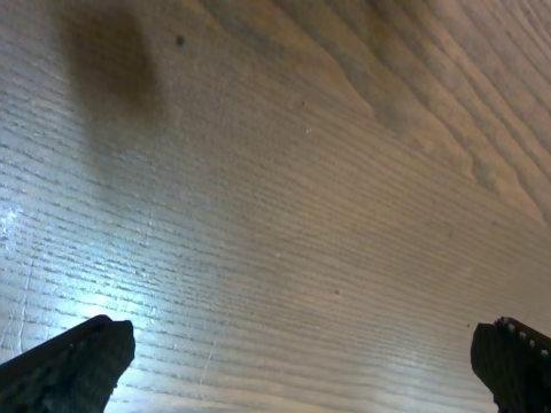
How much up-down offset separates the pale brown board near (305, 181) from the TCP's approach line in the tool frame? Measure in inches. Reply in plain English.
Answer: It's 0.1in up.
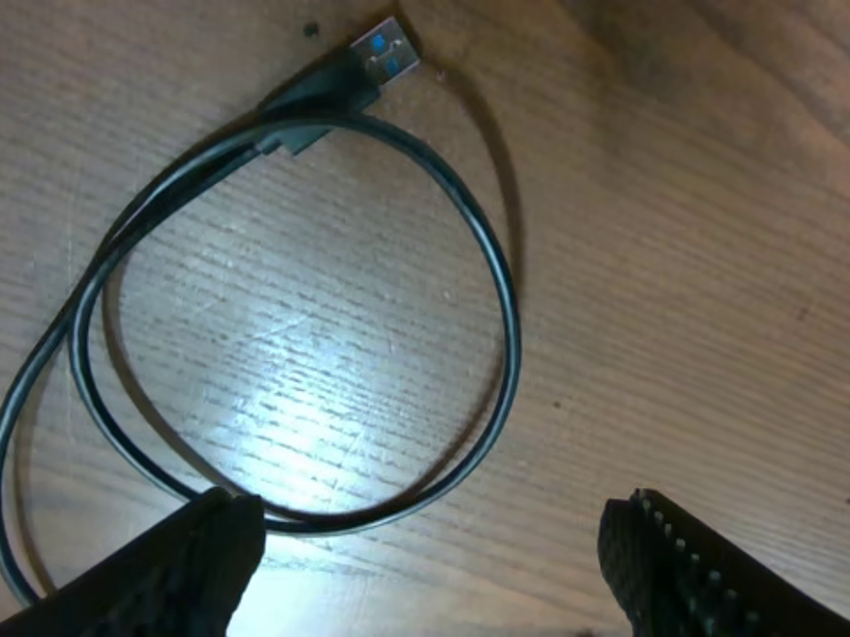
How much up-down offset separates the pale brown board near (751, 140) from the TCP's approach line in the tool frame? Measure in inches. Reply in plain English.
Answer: It's 1.8in up.
